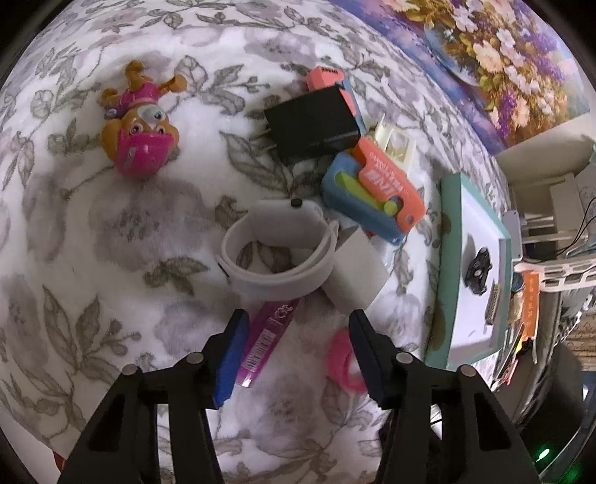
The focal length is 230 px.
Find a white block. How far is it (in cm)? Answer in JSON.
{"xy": [356, 276], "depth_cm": 12.8}
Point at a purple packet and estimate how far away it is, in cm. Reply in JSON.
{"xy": [268, 331], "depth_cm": 12.4}
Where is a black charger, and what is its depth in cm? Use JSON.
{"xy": [317, 127], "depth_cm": 11.9}
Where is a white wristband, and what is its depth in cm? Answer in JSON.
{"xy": [276, 246], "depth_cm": 13.3}
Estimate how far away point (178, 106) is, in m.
0.115
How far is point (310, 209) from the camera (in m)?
0.109
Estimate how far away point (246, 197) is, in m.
0.134
